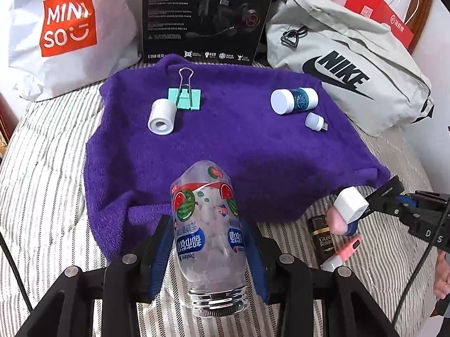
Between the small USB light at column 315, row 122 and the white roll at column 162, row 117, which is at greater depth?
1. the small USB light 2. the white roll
1
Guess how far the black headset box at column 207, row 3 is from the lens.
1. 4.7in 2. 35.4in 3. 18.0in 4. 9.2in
4
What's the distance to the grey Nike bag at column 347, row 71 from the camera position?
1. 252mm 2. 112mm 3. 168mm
1
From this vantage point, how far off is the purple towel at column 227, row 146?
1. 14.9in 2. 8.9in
2
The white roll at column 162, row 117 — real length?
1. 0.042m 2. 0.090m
1
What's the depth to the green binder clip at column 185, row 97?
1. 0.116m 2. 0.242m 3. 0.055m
2
